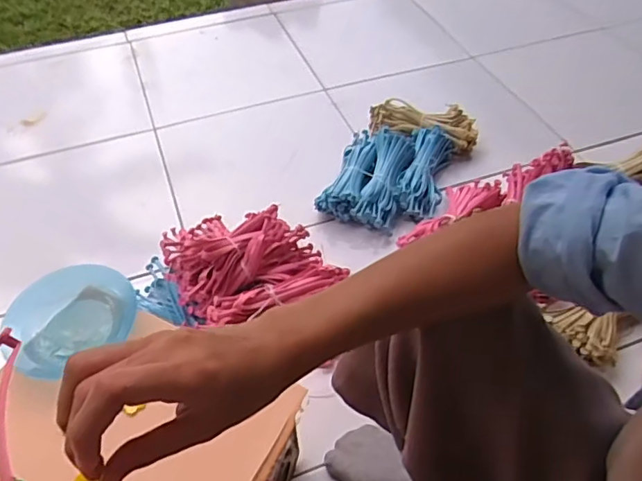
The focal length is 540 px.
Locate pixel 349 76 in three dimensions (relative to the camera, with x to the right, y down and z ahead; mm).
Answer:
(98, -573, 1883)

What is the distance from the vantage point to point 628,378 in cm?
74.0

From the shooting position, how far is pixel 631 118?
1.250m

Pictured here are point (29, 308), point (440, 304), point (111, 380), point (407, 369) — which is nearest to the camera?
point (111, 380)

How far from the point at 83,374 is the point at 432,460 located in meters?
0.277

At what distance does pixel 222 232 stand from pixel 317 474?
39.7cm

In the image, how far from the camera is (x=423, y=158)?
0.979m

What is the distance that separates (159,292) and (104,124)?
781 millimetres

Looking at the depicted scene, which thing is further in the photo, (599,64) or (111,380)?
(599,64)

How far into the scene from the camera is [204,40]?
4.384ft

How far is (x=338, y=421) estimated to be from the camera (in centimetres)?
71.1

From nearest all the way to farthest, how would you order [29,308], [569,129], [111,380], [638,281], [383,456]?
[111,380] → [638,281] → [29,308] → [383,456] → [569,129]

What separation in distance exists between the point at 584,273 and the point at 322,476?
0.479 metres

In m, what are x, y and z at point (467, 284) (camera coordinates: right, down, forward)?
(0.095, 0.028, 0.349)

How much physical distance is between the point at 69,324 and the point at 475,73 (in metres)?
1.009

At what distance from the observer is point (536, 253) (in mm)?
337

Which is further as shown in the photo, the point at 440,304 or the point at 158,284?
the point at 158,284

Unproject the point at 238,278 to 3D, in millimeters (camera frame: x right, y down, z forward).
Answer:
(-125, 58, 815)

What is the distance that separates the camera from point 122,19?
193.6cm

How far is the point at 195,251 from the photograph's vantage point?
77.9 cm

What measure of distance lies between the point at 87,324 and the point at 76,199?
5.674 ft

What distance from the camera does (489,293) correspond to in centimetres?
35.5

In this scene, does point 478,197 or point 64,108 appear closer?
point 478,197
